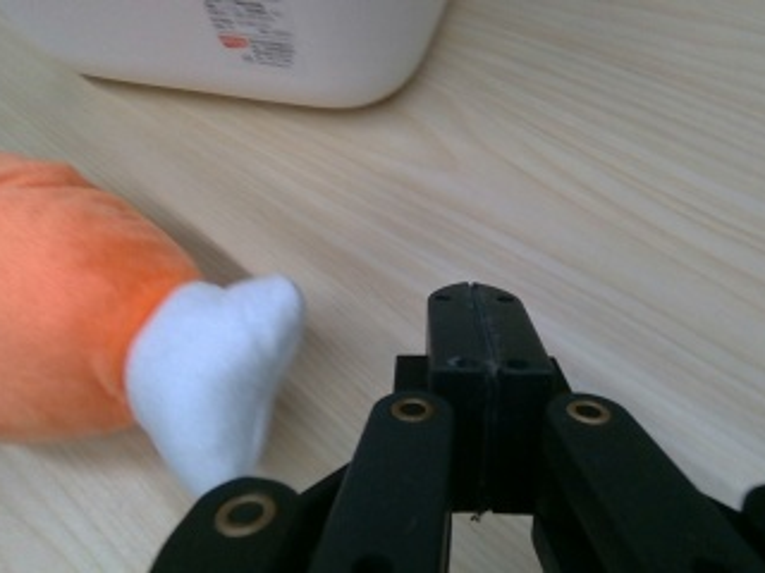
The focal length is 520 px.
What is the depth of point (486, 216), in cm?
17.8
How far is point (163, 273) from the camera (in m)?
0.13
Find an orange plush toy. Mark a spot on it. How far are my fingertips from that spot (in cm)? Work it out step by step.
Where the fingertips would meet: at (458, 316), depth ≈ 11.2 cm
Orange plush toy: at (77, 340), depth ≈ 11.8 cm
Ahead = object depth − fingertip depth = 11.8 − 11.2 = 0.6 cm
Right of the fingertips ≈ -8.6 cm
Down from the fingertips ≈ 0.6 cm
Straight-line distance = √(ahead² + right² + down²) = √(0.6² + (-8.6)² + 0.6²) = 8.6 cm
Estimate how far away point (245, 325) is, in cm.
11.5
